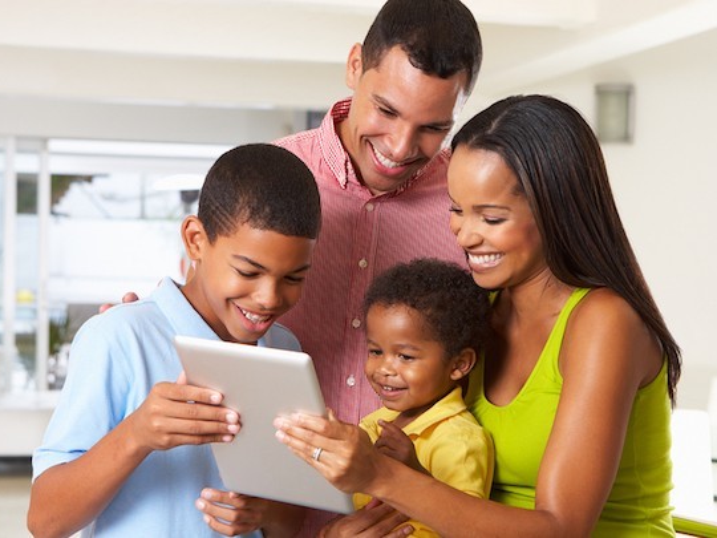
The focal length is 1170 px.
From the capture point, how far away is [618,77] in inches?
302

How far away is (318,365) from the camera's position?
2241 millimetres

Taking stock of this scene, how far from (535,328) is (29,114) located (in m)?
8.69

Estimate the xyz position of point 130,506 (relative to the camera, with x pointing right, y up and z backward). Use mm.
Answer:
(-342, -357, -1756)

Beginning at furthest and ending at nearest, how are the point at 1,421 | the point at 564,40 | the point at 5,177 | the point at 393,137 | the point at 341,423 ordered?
the point at 5,177 → the point at 1,421 → the point at 564,40 → the point at 393,137 → the point at 341,423

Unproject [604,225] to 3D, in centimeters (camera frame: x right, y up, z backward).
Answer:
(37, 7, -175)

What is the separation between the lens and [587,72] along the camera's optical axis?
7.75 meters

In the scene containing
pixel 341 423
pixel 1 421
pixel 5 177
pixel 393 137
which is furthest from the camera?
pixel 5 177

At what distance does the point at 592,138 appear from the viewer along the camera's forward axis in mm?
1755

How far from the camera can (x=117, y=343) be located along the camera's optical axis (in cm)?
175

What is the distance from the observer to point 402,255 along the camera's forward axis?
7.49 feet

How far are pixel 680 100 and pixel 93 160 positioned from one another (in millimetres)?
5452

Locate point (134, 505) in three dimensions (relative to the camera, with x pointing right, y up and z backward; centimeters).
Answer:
(-34, -36, -176)

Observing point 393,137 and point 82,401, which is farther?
point 393,137

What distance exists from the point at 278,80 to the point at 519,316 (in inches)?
254

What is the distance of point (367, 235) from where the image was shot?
7.40 ft

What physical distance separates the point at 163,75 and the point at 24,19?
1.49 meters

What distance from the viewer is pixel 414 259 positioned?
2.15 m

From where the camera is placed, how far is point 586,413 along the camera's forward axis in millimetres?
1632

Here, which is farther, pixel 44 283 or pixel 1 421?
pixel 44 283

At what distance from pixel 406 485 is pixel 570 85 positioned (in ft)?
21.4

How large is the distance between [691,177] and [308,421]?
20.5 ft

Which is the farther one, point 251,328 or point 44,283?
point 44,283
